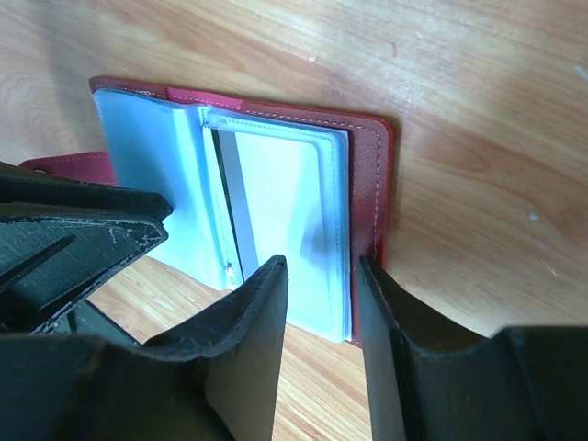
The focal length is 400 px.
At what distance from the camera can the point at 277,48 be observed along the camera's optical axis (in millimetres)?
133

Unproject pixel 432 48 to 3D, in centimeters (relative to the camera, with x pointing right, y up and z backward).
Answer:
(3.8, 4.7, -10.4)

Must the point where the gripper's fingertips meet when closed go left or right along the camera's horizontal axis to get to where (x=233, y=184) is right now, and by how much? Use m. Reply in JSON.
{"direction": "left", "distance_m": 0.030}

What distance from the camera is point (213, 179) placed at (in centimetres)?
17.2

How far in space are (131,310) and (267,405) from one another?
0.24 metres

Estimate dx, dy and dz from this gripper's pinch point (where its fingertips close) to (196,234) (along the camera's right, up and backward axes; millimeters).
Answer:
(-53, 10, -47)

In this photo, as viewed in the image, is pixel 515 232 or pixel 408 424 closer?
pixel 408 424

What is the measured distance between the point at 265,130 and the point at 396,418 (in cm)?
10.4

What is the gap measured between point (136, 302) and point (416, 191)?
247 mm

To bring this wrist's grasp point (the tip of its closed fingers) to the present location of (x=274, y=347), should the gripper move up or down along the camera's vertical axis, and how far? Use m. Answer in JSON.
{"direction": "down", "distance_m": 0.018}

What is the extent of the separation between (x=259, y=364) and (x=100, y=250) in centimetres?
11.6

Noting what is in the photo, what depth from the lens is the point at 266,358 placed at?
9.8cm

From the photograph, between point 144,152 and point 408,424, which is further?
point 144,152

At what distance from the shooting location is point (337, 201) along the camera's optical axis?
13.9 cm

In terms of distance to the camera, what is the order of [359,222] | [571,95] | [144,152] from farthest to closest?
[144,152] → [359,222] → [571,95]

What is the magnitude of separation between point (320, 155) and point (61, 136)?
19.3 centimetres

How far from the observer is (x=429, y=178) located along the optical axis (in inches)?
4.80

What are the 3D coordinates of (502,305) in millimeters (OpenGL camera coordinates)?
(70, -29, -127)

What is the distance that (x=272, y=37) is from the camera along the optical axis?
132mm

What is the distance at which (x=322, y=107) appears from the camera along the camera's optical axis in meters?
0.13

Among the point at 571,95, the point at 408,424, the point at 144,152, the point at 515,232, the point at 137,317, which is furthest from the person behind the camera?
the point at 137,317

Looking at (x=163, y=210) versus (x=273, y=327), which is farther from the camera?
(x=163, y=210)

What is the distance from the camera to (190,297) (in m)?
0.25

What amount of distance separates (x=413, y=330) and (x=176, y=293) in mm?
210

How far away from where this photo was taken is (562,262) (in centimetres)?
10.9

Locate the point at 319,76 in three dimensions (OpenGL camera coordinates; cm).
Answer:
(0.8, 4.7, -12.8)

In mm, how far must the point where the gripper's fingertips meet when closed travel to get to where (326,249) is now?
10
